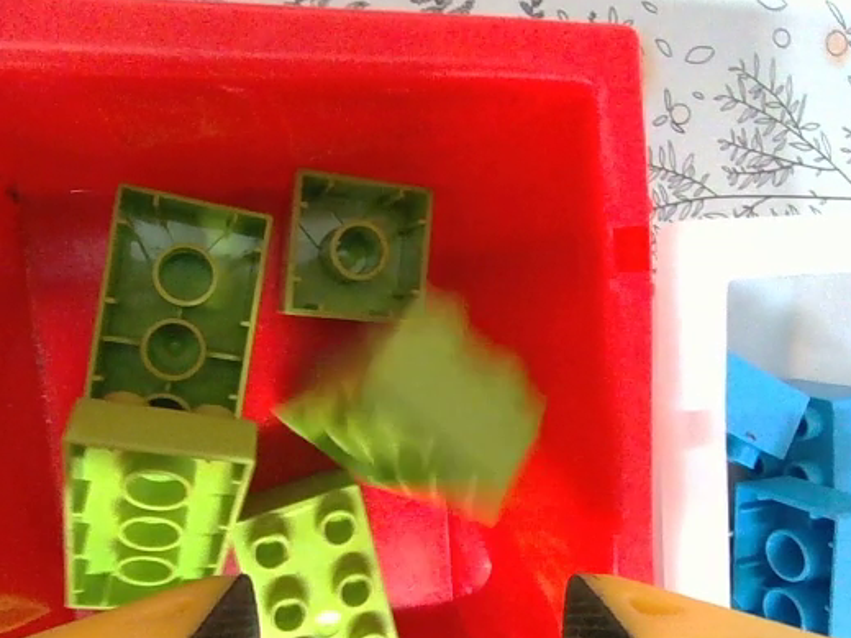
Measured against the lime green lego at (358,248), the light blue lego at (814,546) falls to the right in the image.
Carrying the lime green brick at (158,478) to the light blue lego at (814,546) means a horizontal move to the right in the frame.
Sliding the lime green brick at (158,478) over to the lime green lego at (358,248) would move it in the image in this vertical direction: up.
